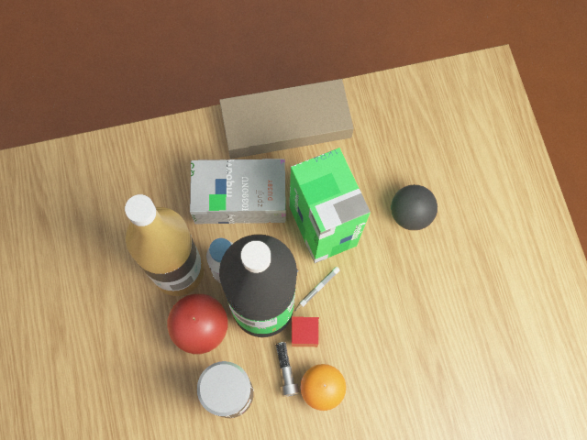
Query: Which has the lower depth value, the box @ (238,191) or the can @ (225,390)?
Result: The can.
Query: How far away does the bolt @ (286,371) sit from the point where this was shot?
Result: 99.4 centimetres.
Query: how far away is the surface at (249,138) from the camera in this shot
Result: 107.3 centimetres.
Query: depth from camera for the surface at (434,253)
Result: 106.6 centimetres.
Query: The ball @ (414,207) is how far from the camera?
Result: 101.8 centimetres.
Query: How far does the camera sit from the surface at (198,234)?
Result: 106.9 centimetres.
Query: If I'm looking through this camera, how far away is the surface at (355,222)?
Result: 92.2 centimetres.
